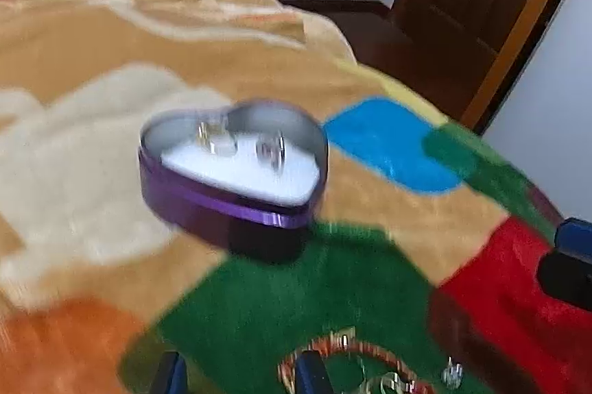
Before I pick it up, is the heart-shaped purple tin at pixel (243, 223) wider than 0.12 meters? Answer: no
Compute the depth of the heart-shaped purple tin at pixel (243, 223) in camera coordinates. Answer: 18.9 centimeters
